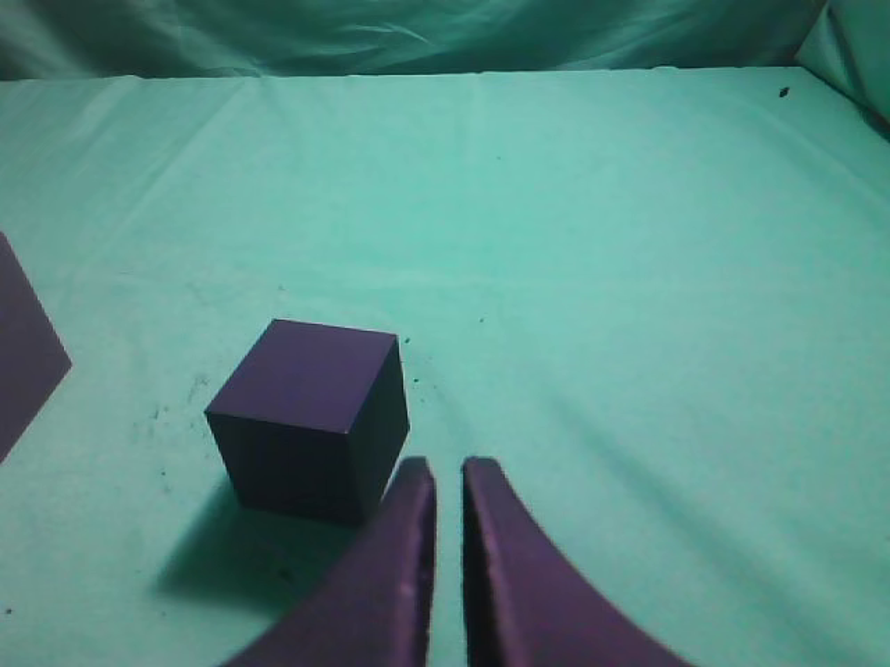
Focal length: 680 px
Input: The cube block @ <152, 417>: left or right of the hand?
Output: Left
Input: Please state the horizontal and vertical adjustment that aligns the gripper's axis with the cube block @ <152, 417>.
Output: Left 0.130 m, down 0.103 m
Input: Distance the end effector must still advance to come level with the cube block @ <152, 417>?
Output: About 0.171 m
